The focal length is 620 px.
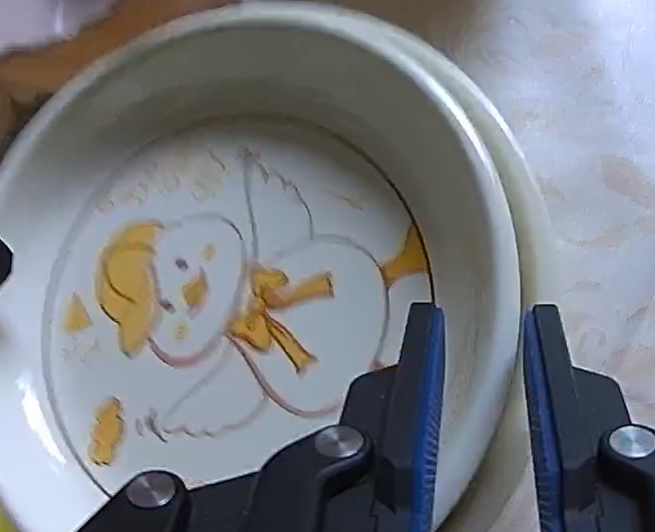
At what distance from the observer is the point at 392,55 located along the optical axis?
15.5 cm

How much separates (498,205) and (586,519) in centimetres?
8.4

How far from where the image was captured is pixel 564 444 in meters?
0.079

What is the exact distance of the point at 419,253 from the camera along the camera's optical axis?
6.26 inches

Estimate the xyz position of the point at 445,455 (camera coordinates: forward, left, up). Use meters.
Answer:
(0.124, -0.023, -0.040)

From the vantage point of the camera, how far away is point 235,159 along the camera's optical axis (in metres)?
0.191

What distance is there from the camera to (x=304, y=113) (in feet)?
0.598

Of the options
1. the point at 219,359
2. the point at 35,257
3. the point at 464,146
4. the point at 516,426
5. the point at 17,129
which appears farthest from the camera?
the point at 17,129

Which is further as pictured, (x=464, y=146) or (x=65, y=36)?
(x=65, y=36)

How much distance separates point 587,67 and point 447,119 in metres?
0.071

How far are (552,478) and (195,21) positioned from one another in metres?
0.167

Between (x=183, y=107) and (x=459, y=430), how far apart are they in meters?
0.135

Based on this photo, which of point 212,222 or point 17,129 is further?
point 17,129

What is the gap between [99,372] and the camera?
0.612 feet

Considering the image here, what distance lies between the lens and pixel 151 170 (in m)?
0.202

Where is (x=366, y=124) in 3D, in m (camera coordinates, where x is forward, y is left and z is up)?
(0.169, -0.010, 0.040)

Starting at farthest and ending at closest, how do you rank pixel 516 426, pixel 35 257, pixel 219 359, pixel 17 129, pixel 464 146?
pixel 17 129 → pixel 35 257 → pixel 219 359 → pixel 464 146 → pixel 516 426

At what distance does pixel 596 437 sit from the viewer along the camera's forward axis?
0.080 m

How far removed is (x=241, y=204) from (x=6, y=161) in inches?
3.60

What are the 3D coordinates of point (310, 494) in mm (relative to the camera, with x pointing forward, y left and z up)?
(77, 3, -30)

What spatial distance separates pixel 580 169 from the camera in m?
0.171

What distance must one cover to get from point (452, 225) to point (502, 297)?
0.026 meters

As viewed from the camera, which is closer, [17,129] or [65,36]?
[65,36]
